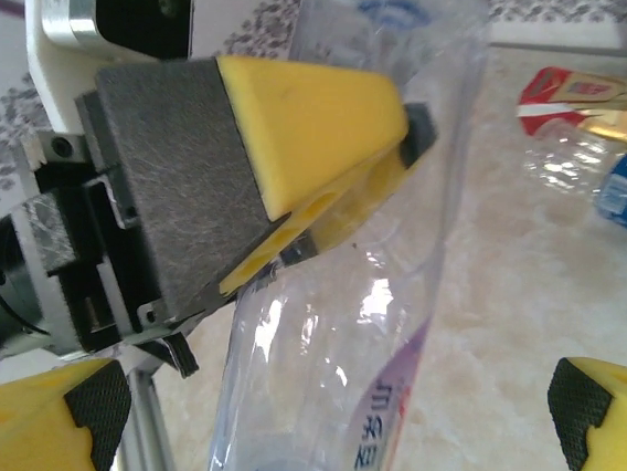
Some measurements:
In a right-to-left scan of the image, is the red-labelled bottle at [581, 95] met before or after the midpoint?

before

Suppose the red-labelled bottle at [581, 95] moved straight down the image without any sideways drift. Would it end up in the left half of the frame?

no

